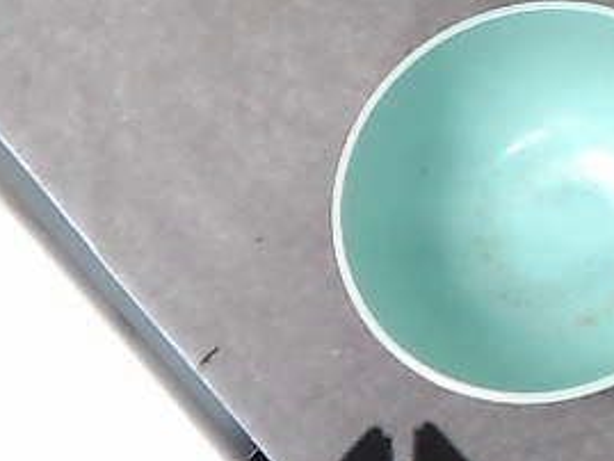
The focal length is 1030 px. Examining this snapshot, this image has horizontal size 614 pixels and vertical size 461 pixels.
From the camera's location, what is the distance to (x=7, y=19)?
0.46m

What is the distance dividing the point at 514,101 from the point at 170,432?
0.17m

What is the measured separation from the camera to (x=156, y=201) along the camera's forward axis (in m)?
0.41

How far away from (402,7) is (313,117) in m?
0.05

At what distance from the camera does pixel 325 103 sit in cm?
38.8

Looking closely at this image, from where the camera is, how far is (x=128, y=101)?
0.42 m

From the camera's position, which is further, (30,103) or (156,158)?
(30,103)

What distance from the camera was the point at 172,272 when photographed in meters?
0.39

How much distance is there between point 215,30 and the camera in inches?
16.44

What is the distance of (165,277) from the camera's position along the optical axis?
394 millimetres

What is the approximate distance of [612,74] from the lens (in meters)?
0.31

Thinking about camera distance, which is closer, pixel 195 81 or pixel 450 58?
pixel 450 58

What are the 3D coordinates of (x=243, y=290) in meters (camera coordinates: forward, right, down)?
(0.378, -0.023, 0.022)

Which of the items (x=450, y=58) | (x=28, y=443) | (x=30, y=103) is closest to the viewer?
(x=450, y=58)

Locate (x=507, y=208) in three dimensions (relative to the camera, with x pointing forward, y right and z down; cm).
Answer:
(34.5, 6.8, -0.7)

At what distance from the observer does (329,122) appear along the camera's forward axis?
0.39m

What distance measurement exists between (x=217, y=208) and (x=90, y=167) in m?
0.06

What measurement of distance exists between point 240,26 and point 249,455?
0.17m

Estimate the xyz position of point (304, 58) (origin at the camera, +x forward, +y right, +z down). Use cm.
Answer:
(39.7, -0.1, -6.7)

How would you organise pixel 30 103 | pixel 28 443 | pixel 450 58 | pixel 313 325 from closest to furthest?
1. pixel 450 58
2. pixel 313 325
3. pixel 28 443
4. pixel 30 103

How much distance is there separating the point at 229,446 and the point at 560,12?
0.606 feet

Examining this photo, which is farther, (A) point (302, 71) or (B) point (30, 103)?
(B) point (30, 103)

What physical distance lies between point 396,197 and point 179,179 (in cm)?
10.8
